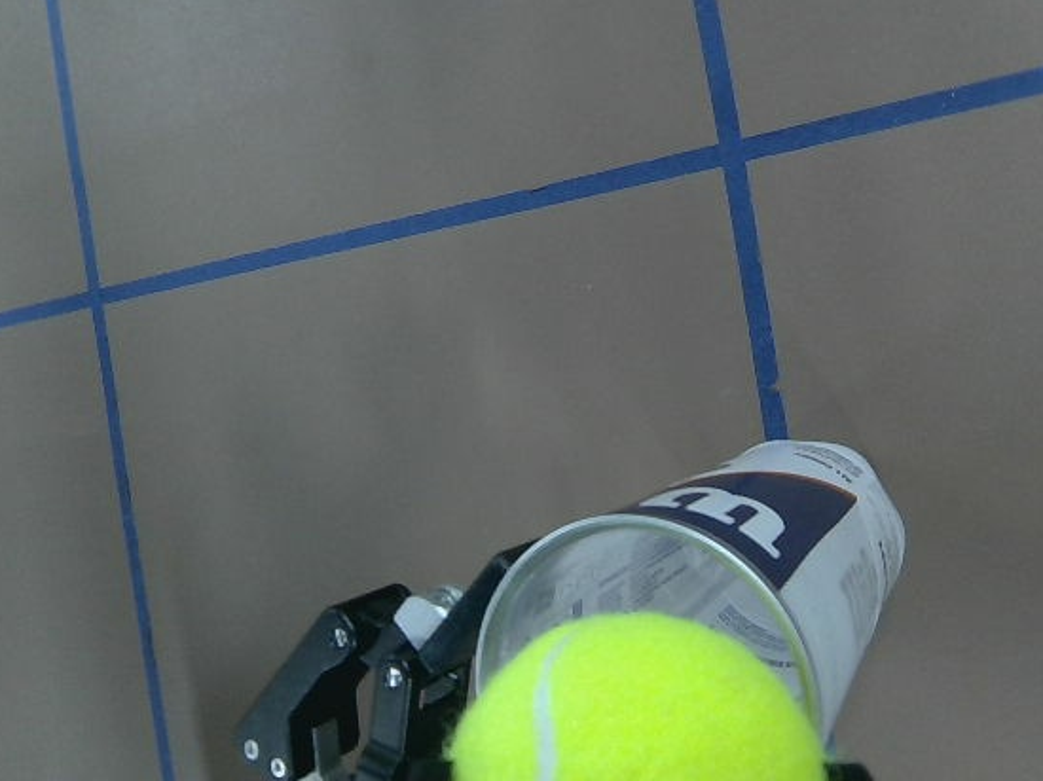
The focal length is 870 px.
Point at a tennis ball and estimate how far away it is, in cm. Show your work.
Position in the image: (621, 696)
Edges: (478, 696), (789, 696)
Span in pixels = 789 - 478 = 311 px
Real span ≈ 5.1 cm
Depth = focal length · real span / span in pixels = 870 · 5.1 / 311 = 14.3 cm
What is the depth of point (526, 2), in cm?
41.7
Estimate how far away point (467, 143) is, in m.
0.433
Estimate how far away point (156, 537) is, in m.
0.532
